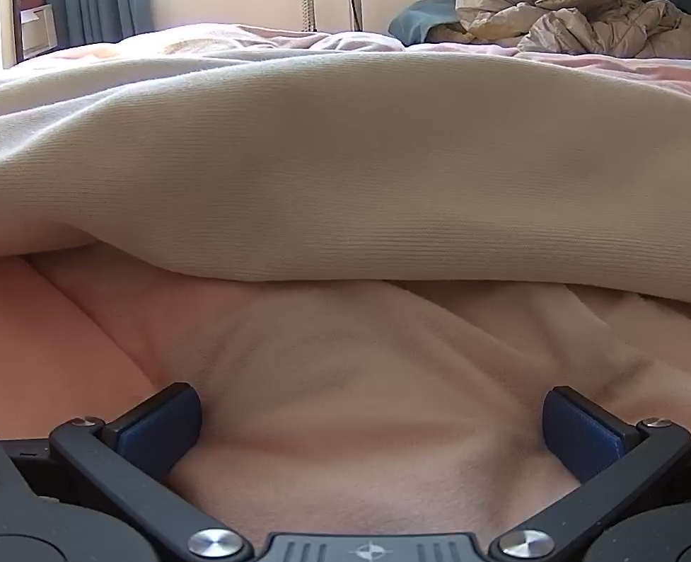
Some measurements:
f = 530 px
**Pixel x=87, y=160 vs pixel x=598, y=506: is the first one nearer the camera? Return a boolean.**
false

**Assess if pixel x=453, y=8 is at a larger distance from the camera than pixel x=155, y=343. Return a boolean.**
true

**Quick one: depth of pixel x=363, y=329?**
around 6.4 inches

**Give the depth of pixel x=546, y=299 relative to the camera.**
around 6.4 inches

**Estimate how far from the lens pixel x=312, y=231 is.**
around 6.6 inches

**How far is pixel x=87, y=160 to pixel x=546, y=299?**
around 6.1 inches

